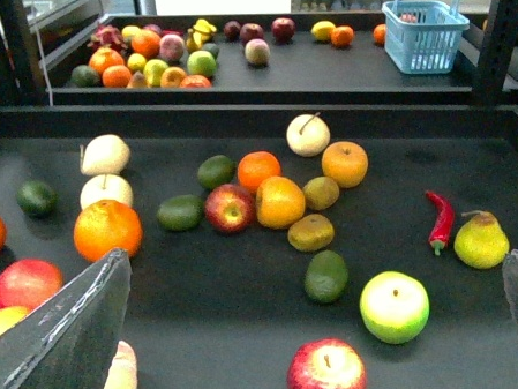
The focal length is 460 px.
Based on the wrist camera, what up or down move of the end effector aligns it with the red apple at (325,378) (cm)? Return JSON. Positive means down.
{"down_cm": 34.4}
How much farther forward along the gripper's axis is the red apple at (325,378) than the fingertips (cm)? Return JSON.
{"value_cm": 21.3}
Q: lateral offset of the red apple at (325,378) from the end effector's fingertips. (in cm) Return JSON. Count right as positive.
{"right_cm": 4.1}
